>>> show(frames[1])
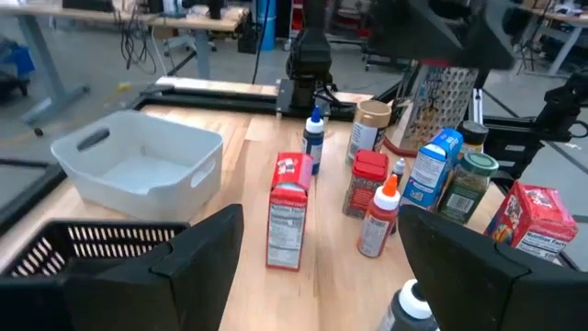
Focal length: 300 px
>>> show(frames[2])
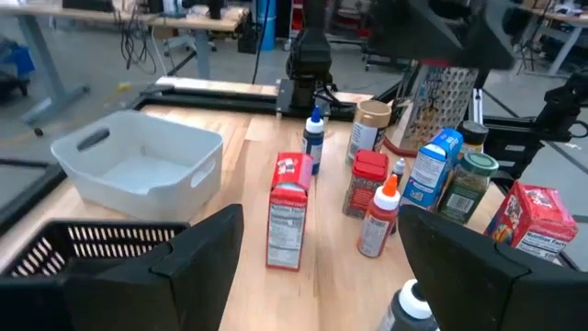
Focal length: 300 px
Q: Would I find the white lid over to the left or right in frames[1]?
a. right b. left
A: a
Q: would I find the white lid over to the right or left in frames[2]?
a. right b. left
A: a
